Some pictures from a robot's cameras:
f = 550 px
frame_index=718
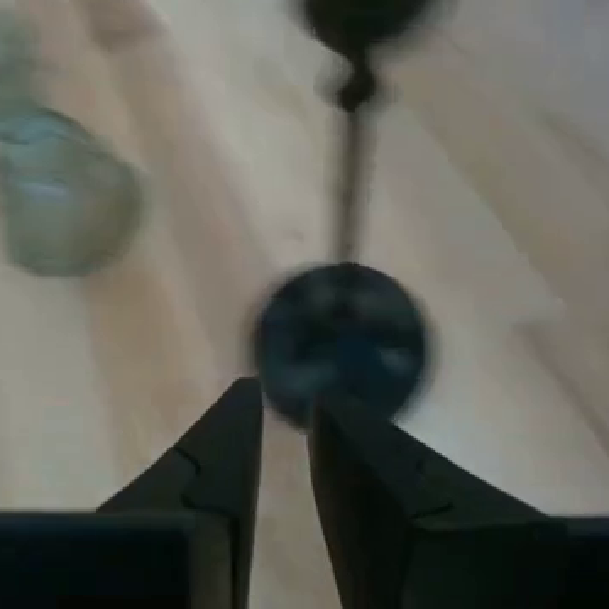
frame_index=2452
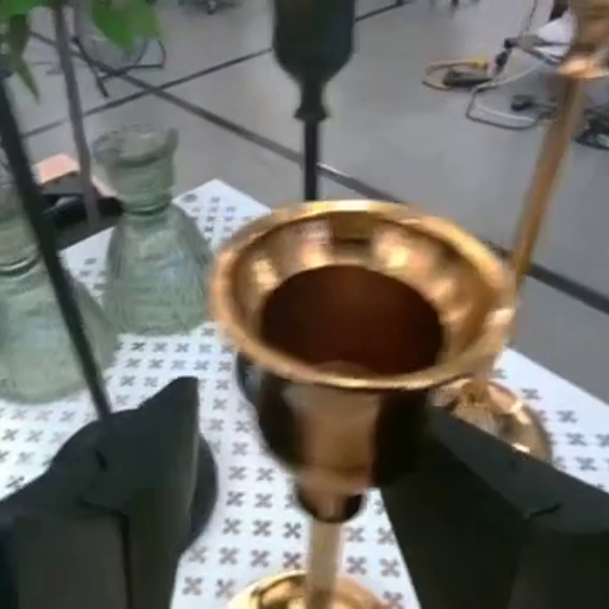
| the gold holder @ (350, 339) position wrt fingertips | right by 0.9 cm / up by 1.9 cm / back by 1.1 cm |
